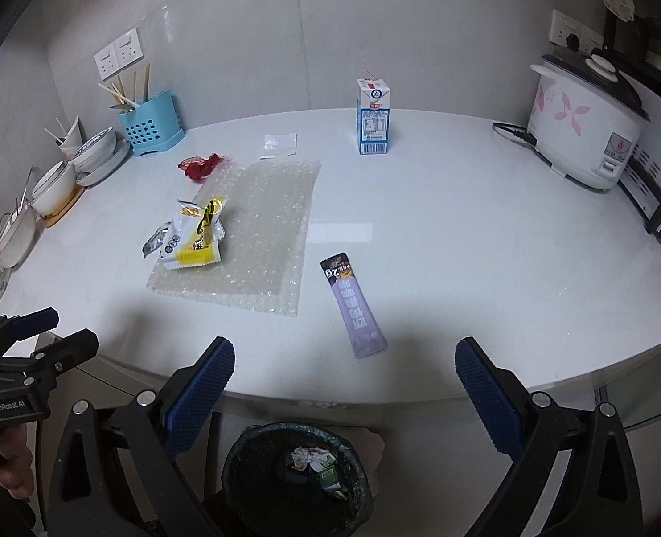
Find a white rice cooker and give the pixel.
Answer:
(585, 125)

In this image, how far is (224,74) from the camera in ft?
1.482

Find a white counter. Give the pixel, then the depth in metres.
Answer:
(474, 241), 0.273 metres

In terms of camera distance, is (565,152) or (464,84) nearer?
(565,152)

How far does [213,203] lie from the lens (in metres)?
0.296

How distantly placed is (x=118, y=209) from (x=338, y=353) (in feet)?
1.561

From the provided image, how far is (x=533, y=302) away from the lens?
22.0cm

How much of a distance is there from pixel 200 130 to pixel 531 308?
715 mm

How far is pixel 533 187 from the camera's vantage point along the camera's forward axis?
1.081 ft

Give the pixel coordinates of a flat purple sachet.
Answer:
(353,305)

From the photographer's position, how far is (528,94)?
1.296ft

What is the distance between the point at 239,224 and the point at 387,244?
177 mm

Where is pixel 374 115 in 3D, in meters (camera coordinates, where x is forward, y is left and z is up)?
(0.340, -0.059, 0.215)

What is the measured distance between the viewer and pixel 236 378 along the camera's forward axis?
0.210m

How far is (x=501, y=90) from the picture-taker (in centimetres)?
41.1

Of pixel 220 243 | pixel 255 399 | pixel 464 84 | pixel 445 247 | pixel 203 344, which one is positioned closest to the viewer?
pixel 255 399

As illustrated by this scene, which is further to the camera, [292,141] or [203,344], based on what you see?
[292,141]

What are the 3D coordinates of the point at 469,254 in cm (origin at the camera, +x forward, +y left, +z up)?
(26.4, -14.7, 1.5)

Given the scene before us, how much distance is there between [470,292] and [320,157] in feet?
0.956

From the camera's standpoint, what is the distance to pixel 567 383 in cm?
17.3
